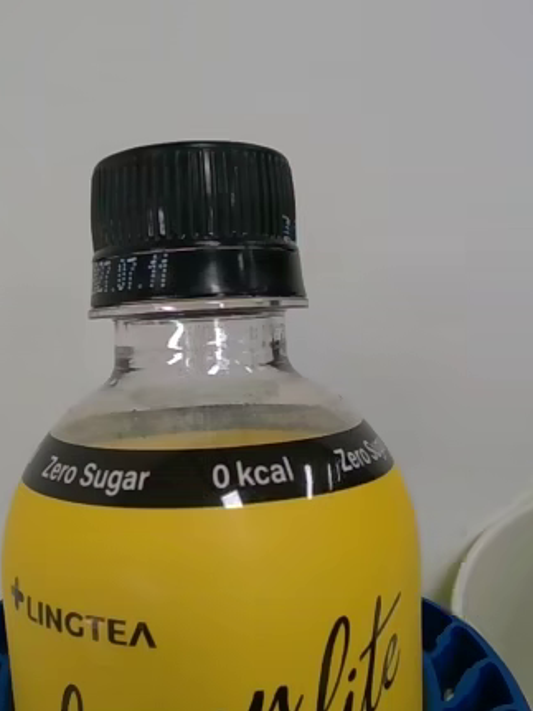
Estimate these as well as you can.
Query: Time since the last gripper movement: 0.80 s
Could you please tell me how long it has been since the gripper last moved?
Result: 0.80 s
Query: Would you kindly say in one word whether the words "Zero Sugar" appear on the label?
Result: Yes
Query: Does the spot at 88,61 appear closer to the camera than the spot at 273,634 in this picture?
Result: No
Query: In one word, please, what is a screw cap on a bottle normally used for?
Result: Sealing
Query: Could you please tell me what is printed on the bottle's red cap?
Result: The bottle's cap is black, not red.
